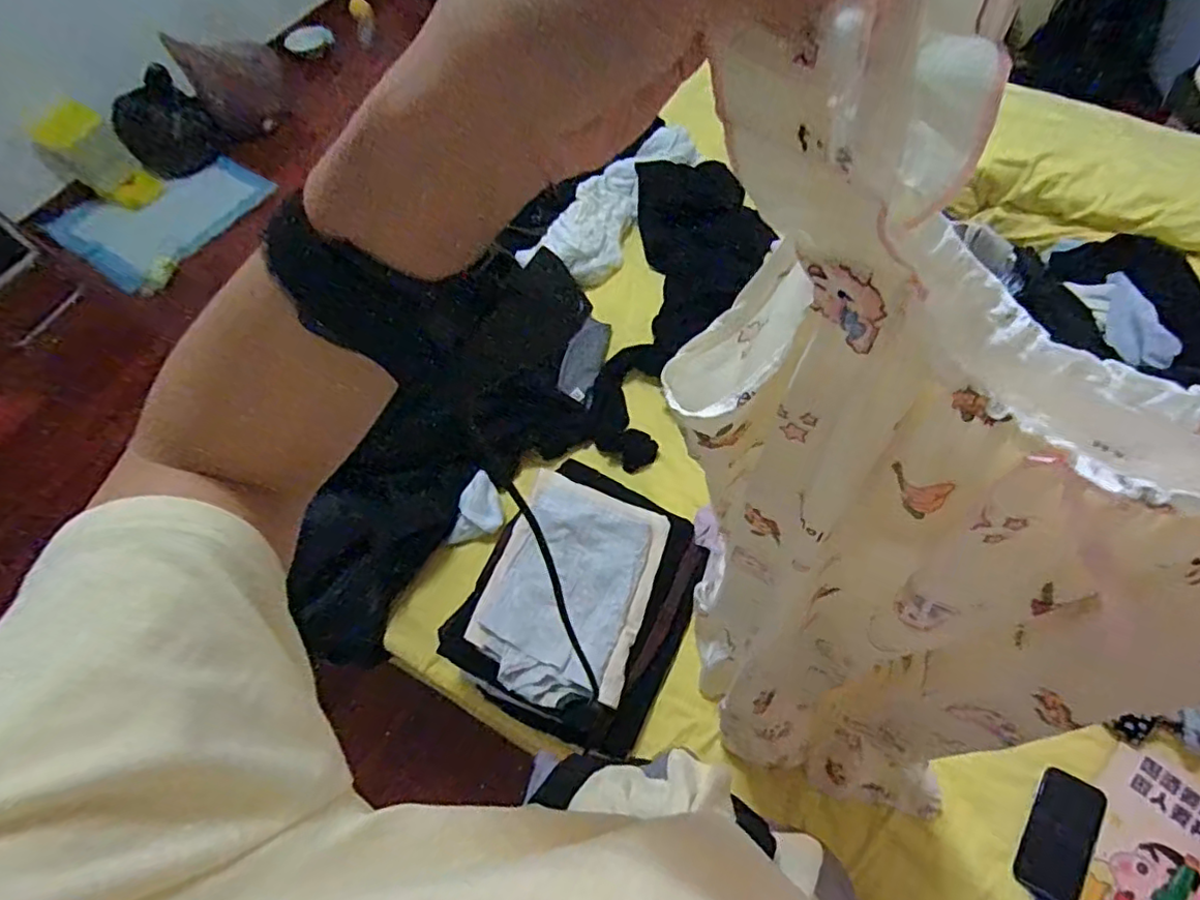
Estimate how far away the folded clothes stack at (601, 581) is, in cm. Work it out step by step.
Endpoints: (644, 497), (520, 722)
Physical size ~ 36.8 cm
Size in pixels = sqrt((644 - 520)**2 + (722 - 497)**2) = 257 px
Focal length ~ 630 px
Depth = focal length * physical size / size in pixels = 630 * 36.8 / 257 = 90.2 cm
